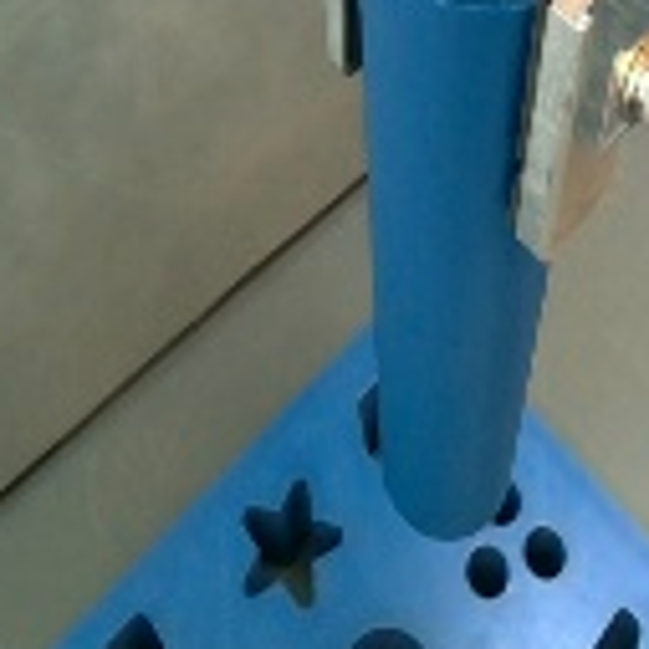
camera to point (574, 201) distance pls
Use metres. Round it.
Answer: 0.13 m
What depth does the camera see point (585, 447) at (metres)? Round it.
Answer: 0.42 m
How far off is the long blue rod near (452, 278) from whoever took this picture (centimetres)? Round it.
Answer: 15 cm
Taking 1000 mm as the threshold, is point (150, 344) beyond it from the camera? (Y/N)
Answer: N
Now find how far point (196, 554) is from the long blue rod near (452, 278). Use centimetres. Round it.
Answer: 24 cm
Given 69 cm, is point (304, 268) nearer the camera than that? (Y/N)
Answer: Y
